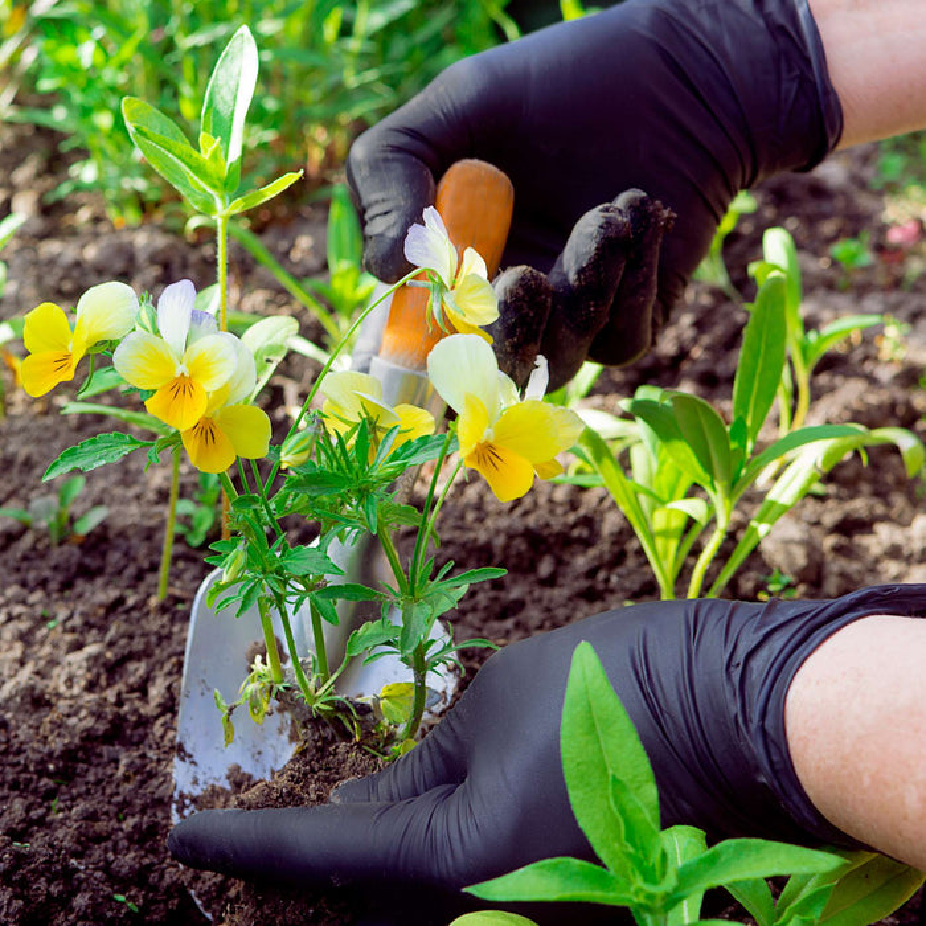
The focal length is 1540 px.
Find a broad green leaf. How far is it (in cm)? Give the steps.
Pixel: (602, 763)
Edges: (576, 647), (629, 875)
Size in pixels = √((629 - 576)² + (875 - 647)²) = 234 px
Real size ≈ 5.2 cm
Depth = focal length · real size / size in pixels = 1540 · 5.2 / 234 = 34.2 cm
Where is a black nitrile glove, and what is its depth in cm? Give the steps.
Pixel: (517, 765)
Edges: (195, 865), (925, 601)
Size in pixels = √((925 - 195)² + (865 - 601)²) = 776 px
Real size ≈ 20.5 cm
Depth = focal length · real size / size in pixels = 1540 · 20.5 / 776 = 40.7 cm
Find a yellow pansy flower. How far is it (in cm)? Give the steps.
Pixel: (500, 417)
Edges: (441, 341), (548, 478)
Size in pixels = √((548 - 441)² + (478 - 341)²) = 174 px
Real size ≈ 4.3 cm
Depth = focal length · real size / size in pixels = 1540 · 4.3 / 174 = 38.1 cm
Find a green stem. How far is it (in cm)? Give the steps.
Pixel: (169, 524)
Edges: (162, 599), (177, 445)
Size in pixels = √((177 - 162)² + (599 - 445)²) = 155 px
Real size ≈ 5.4 cm
Depth = focal length · real size / size in pixels = 1540 · 5.4 / 155 = 53.7 cm
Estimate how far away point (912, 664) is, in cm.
36.3
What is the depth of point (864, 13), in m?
0.570
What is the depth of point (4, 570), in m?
0.568
